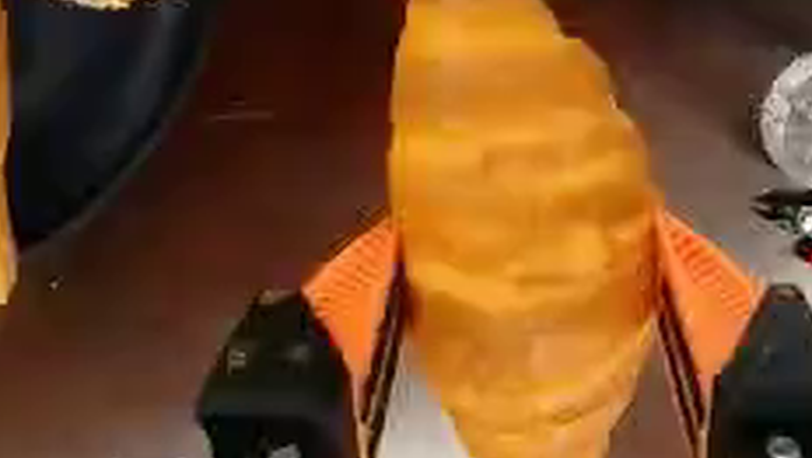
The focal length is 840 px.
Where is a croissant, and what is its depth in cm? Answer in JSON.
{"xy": [530, 232], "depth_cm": 16.9}
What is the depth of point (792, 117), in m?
0.35
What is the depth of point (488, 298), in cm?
17.0
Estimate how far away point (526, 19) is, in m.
0.17
